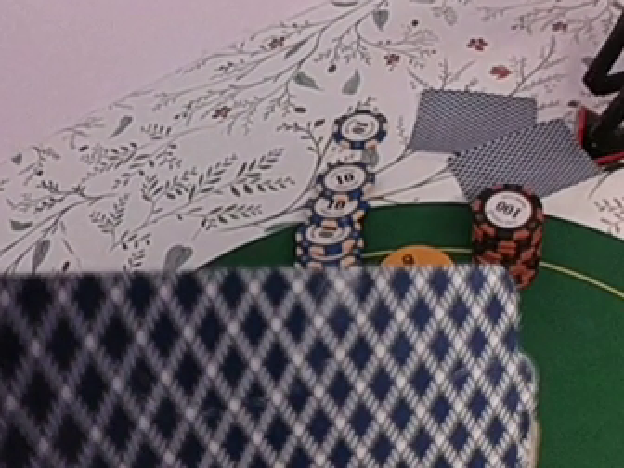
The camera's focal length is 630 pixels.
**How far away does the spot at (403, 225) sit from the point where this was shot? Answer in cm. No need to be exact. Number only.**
39

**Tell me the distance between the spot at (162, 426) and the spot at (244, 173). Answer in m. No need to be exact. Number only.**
0.41

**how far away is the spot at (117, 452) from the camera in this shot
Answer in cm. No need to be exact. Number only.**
5

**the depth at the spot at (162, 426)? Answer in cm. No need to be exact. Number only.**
5

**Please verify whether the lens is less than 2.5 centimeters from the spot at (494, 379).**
no

